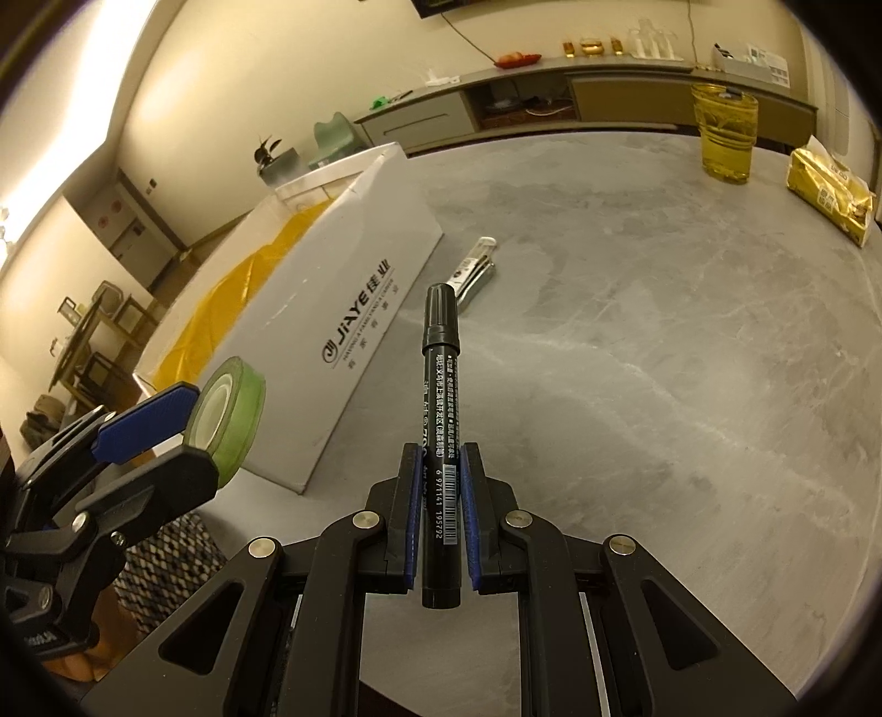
Question: Measure the width of the black marker from the image. Give it in millimetres. Digits only.
Answer: 14

Question: Compare the black marker with the tape: which one is closer to the camera?
Answer: tape

